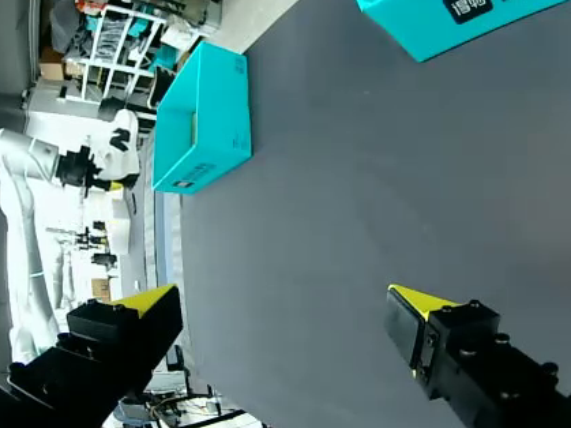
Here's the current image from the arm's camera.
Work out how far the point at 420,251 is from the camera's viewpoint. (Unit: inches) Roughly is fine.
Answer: 13 in
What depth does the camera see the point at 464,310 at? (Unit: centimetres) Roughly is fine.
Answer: 7 cm
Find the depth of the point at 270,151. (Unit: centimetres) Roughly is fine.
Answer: 59 cm
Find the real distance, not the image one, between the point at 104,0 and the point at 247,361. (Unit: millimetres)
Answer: 3568 mm
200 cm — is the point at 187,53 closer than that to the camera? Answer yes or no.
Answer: no
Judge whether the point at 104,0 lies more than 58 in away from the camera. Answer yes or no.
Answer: yes
